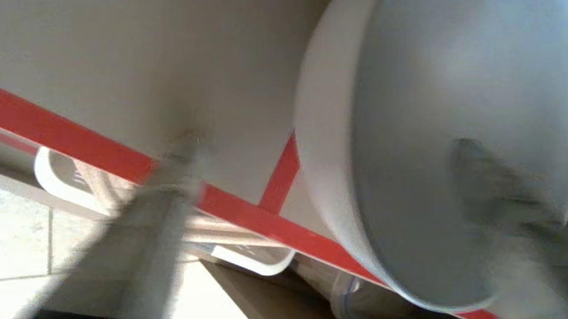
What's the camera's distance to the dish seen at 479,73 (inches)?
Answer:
5.7in
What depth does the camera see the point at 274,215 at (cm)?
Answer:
14.6cm
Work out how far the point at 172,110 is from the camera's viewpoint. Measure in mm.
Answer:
122mm
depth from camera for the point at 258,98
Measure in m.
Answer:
0.136m
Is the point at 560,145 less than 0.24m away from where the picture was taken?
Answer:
Yes
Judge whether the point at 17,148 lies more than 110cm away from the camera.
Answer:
No
